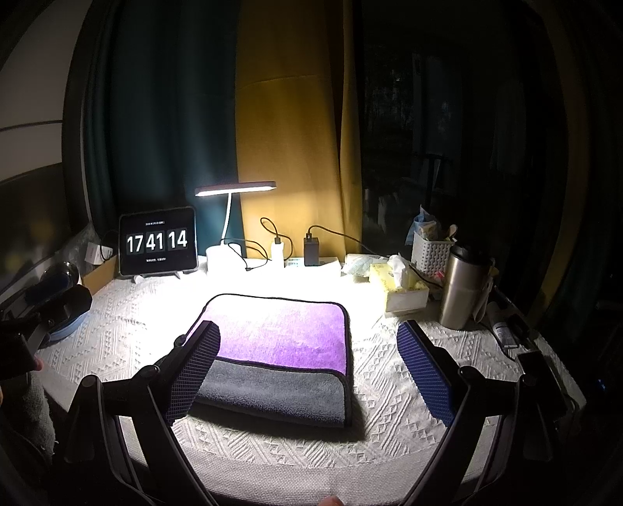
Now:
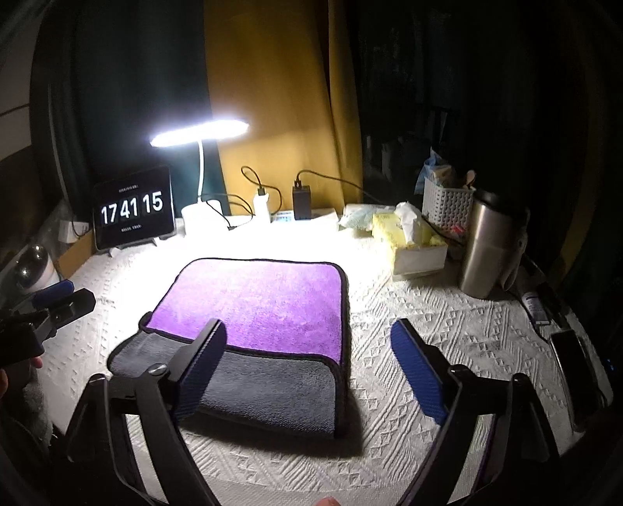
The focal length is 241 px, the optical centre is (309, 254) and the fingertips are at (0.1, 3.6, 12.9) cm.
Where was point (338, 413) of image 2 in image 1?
[347, 408]
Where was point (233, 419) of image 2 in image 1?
[267, 415]
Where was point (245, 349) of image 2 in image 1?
[272, 365]
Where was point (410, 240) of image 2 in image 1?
[398, 285]
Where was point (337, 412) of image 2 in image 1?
[346, 408]
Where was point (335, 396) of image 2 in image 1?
[344, 397]
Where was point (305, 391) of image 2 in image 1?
[321, 394]
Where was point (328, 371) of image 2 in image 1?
[338, 380]
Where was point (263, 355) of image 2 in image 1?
[287, 370]
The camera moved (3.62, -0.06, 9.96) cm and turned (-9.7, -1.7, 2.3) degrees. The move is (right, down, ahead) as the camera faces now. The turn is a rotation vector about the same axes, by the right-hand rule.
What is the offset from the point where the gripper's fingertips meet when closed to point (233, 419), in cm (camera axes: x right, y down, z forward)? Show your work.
Same point in image 1: (267, 415)
Lens distortion: large, but it has little effect on this depth
Corrected for the turn = (267, 415) rotated by (9.7, 1.7, -2.3) degrees = (283, 362)
Shift in y = 362 − 419 = -57 px
Pixels from centre = 362 − 254 = 108 px
Depth = (focal length × move down − pixels from centre × move ahead) / shift = (241 × (-0.06) − 108 × 9.96) / (-57) = (-14.46 − 1075.68) / (-57) = -1090.14 / (-57) = 19.1 cm
Right of the camera ≈ -7.6 cm
Down from the camera ≈ 16.5 cm
From the fingertips = (right, down, depth) − fingertips = (-7.6, 16.5, 19.1) − (0.1, 3.6, 12.9) = (-7.7, 12.9, 6.2) cm
Is that point where the fingertips would close? no
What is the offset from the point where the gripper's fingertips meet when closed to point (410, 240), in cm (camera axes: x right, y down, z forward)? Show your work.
Same point in image 1: (398, 285)
Lens distortion: small
Corrected for the turn = (398, 285) rotated by (9.7, 1.7, -2.3) degrees = (406, 240)
Shift in x = 406 − 410 = -4 px, too small to triangulate
Estimated depth ≈ 32.0 cm
Right of the camera ≈ 14.3 cm
Down from the camera ≈ -2.0 cm
From the fingertips = (right, down, depth) − fingertips = (14.3, -2.0, 32.0) − (0.1, 3.6, 12.9) = (14.2, -5.6, 19.1) cm
Is that point where the fingertips would close? no
